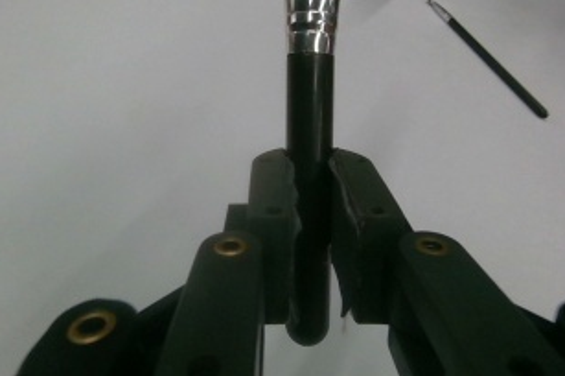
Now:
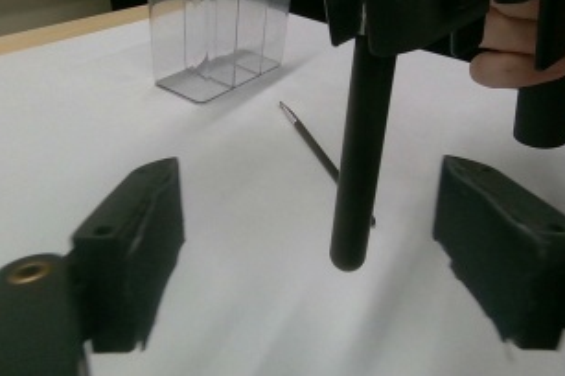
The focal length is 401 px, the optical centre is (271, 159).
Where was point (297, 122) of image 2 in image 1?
[451, 20]
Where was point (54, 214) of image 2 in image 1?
[269, 95]
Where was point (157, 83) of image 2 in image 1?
out of view
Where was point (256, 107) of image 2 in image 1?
[406, 3]
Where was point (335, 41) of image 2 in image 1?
moved
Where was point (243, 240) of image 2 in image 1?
[438, 126]
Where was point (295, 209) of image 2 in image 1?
[473, 102]
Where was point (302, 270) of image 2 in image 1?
[496, 154]
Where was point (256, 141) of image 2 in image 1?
[418, 37]
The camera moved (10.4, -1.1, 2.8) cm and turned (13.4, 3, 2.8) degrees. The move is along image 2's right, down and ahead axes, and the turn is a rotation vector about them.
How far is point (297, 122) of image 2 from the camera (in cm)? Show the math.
Match in image 1: (451, 20)
Lens distortion: small
Corrected for the turn = (451, 20) rotated by (-13.4, -3, -2.8) degrees = (413, 113)
Shift in x = 413 - 297 = 116 px
Pixels from centre = 413 - 271 = 142 px
Depth = (focal length * move right - pixels from centre * move ahead) / shift = (401 * 10.4 - 142 * 2.8) / 116 = (4170.4 - 397.6) / 116 = 3772.8 / 116 = 32.5 cm
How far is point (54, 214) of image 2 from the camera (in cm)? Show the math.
Match in image 1: (269, 95)
Lens distortion: small
Corrected for the turn = (269, 95) rotated by (-13.4, -3, -2.8) degrees = (247, 190)
Shift in x = 247 - 54 = 193 px
Pixels from centre = 247 - 271 = -24 px
Depth = (focal length * move right - pixels from centre * move ahead) / shift = (401 * 10.4 - (-24) * 2.8) / 193 = (4170.4 - (-67.2)) / 193 = 4237.6 / 193 = 22.0 cm
